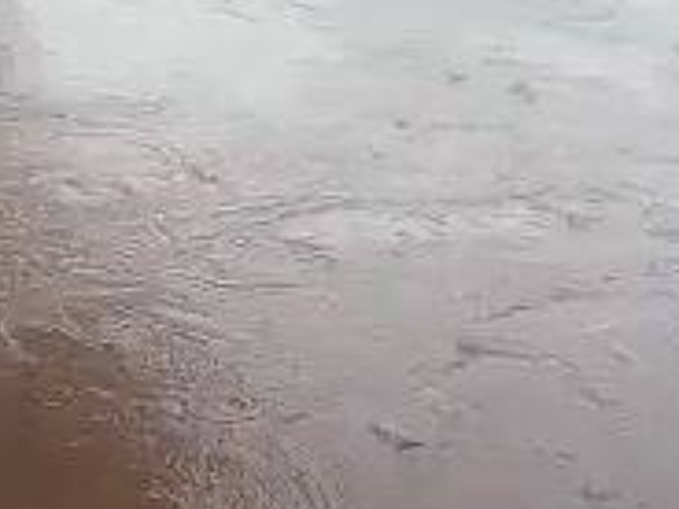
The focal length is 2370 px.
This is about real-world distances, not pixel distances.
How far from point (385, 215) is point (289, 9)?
221 cm

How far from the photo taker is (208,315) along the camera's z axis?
6502 millimetres

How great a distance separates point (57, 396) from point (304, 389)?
0.67 m

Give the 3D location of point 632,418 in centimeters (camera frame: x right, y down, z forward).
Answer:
(75, 42, 631)

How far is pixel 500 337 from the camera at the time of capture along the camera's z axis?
6654 mm

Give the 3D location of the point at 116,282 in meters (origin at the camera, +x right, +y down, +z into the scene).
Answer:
(-0.62, 0.08, 6.59)

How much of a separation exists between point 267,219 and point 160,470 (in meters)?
1.73

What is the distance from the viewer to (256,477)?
570 centimetres

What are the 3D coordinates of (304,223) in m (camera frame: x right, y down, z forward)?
(-0.11, -0.10, 7.26)

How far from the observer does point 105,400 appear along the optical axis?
5.94 metres

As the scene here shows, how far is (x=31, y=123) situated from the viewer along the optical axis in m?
7.72

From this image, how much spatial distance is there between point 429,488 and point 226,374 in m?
0.71

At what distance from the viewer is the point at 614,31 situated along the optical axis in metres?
9.71

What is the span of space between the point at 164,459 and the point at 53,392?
15.6 inches

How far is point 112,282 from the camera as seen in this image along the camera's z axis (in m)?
6.59

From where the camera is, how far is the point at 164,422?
19.3ft

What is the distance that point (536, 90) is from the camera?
29.0ft
